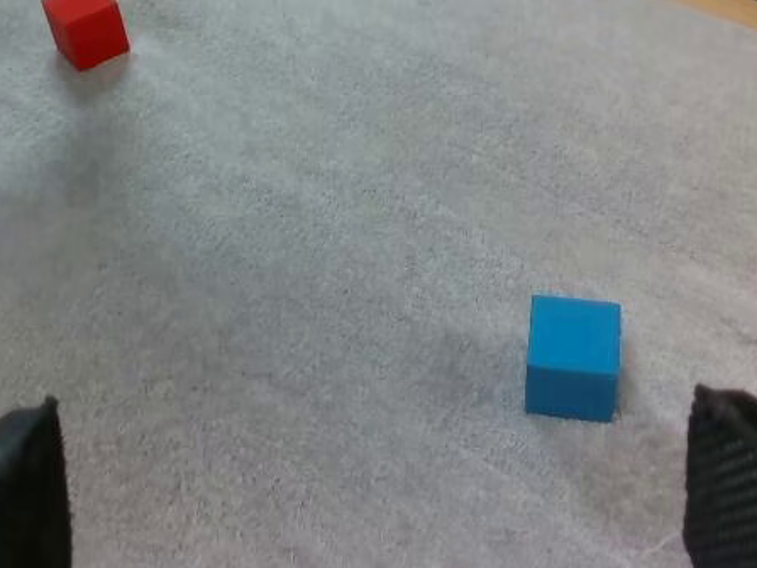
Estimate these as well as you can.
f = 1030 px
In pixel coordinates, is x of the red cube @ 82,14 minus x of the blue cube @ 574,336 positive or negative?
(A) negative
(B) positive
A
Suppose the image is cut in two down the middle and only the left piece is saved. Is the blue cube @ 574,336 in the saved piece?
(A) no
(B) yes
A
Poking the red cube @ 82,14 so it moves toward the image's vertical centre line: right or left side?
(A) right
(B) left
B
